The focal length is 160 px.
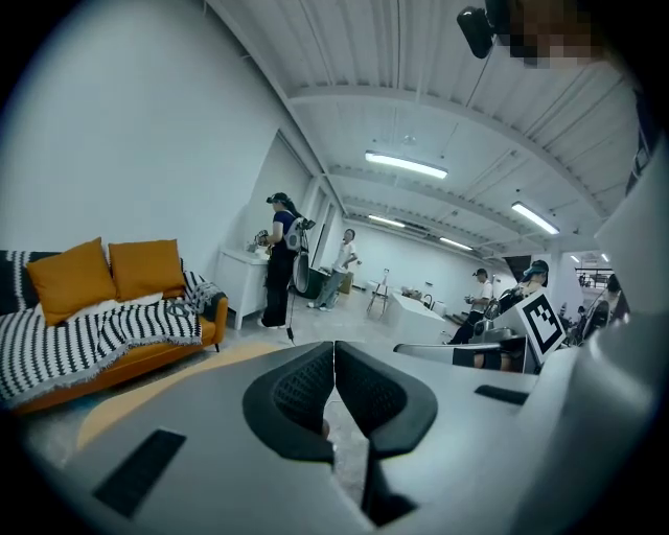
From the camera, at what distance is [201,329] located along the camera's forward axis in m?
0.84

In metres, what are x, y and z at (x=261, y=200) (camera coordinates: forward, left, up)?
(2.228, 1.088, 0.976)

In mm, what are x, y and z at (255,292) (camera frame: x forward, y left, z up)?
(1702, 885, -329)

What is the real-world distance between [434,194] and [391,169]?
41.92 inches

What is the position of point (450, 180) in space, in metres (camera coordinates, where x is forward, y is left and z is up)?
(2.376, -2.199, 1.565)

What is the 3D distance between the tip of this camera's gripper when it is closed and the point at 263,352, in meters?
0.89

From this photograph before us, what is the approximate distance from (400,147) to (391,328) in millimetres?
3197

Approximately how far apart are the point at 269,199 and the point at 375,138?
6.170 ft

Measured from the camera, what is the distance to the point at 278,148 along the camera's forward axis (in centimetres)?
213.4

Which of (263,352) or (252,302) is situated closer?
(263,352)

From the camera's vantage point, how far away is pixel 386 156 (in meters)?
1.96

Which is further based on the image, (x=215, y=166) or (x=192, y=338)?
(x=215, y=166)

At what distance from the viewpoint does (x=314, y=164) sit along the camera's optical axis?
9.822 ft

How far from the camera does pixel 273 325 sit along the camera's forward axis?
1823 millimetres

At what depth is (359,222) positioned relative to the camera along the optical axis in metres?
5.29

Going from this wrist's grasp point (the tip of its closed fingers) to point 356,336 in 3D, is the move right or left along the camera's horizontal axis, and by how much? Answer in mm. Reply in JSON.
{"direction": "right", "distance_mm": 372}

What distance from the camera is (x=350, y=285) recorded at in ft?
16.75

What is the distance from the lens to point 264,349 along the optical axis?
0.81m

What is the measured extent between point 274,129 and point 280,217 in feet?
4.37

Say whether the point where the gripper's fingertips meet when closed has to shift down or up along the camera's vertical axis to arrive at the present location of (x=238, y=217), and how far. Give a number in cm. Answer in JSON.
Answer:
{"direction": "up", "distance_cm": 61.5}

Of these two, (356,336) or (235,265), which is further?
(356,336)

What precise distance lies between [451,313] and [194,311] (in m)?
6.81

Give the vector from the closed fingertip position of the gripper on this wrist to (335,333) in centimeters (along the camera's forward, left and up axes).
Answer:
(215.6, -2.6, -100.7)

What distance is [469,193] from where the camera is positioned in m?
2.47

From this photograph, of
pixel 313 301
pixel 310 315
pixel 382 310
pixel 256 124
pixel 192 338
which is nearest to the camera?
pixel 192 338

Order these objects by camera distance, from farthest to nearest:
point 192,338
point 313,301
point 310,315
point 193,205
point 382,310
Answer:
1. point 382,310
2. point 313,301
3. point 310,315
4. point 193,205
5. point 192,338

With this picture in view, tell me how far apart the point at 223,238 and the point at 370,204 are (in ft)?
14.14
